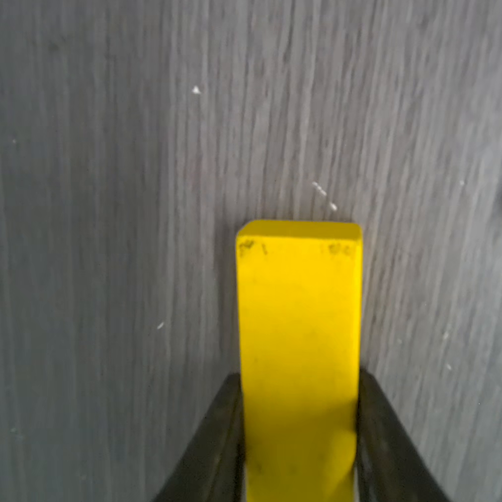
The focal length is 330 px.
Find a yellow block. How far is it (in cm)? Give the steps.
Pixel: (297, 260)
Edges: (241, 368), (359, 368)
Size in pixels = 359 - 241 = 118 px
Actual size ~ 2.7 cm
Depth = focal length * actual size / size in pixels = 330 * 2.7 / 118 = 7.6 cm
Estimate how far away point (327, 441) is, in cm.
7.9
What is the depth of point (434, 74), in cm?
7.5
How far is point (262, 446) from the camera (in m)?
0.081
